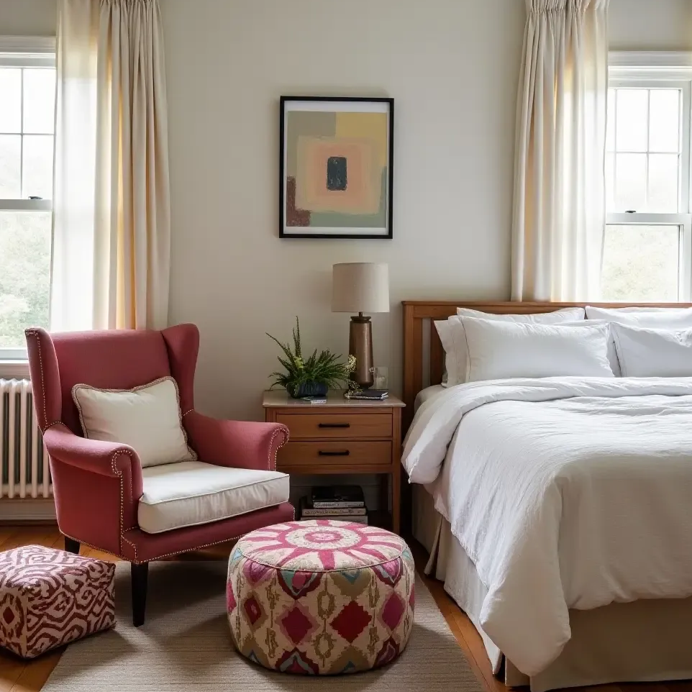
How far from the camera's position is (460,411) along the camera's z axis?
9.19ft

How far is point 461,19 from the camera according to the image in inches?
148

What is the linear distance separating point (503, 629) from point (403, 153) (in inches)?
99.0

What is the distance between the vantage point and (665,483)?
1.95 metres

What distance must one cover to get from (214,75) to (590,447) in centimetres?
263

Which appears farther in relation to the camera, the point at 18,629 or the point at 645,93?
the point at 645,93

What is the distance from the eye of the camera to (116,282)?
360 cm

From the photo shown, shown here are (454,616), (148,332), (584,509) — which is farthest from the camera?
(148,332)

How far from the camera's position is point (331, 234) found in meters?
3.74

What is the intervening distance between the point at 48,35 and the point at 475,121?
210cm

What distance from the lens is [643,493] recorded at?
76.6 inches

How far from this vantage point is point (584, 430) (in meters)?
2.23

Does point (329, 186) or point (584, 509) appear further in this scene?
point (329, 186)

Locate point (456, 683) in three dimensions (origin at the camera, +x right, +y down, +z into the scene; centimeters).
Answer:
(31, 94, 215)

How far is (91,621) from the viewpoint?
2.41 metres

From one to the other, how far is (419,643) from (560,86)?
270 centimetres

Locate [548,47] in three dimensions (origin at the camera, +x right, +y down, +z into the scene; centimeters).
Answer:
(99, -145, 372)

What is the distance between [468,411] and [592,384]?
19.7 inches

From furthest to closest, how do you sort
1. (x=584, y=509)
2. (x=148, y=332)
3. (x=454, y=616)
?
(x=148, y=332) → (x=454, y=616) → (x=584, y=509)

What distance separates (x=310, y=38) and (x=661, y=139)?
73.7 inches

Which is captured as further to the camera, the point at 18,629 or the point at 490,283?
the point at 490,283

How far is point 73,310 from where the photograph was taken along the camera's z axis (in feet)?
11.9

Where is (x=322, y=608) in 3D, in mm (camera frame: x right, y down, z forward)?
(-65, 730, 2129)
